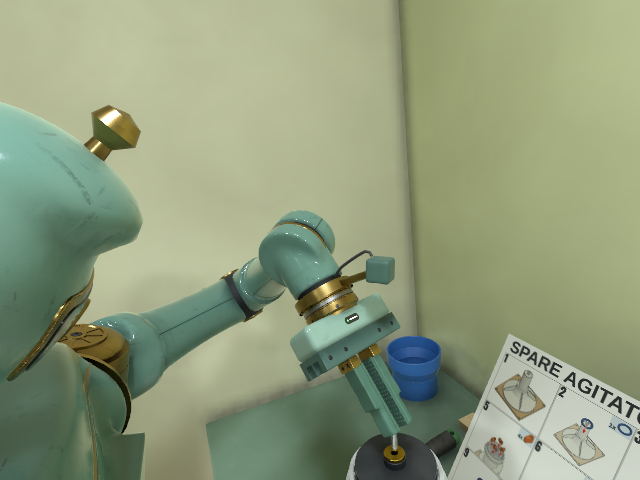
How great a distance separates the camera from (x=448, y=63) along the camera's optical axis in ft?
2.659

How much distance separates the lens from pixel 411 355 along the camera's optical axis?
3.319 ft

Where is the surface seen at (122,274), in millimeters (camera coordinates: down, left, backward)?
(72, 413, -827)

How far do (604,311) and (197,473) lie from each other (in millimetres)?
959

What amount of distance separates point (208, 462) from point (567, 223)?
0.963 metres

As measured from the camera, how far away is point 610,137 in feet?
1.799

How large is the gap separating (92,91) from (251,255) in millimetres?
450

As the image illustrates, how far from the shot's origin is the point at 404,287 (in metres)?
1.100

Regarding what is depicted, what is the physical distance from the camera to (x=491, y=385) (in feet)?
2.203

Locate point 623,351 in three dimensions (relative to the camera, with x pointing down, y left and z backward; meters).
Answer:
(0.167, -0.455, -0.593)

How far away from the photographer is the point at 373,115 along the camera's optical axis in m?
0.958

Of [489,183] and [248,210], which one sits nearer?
[489,183]

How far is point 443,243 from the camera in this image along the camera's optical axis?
94.8cm

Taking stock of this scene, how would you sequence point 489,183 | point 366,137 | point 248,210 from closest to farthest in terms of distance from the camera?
point 489,183 < point 248,210 < point 366,137

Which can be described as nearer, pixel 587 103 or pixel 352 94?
pixel 587 103

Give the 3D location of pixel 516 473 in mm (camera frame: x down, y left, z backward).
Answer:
(350, -294, -592)

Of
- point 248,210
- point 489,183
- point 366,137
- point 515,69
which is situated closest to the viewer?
point 515,69

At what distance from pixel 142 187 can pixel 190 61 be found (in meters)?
0.271

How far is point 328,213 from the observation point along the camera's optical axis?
0.969m

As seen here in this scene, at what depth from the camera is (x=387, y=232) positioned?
104.2cm

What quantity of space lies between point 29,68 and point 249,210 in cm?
46.9

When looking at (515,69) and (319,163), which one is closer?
(515,69)

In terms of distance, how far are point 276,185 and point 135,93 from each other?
334 mm
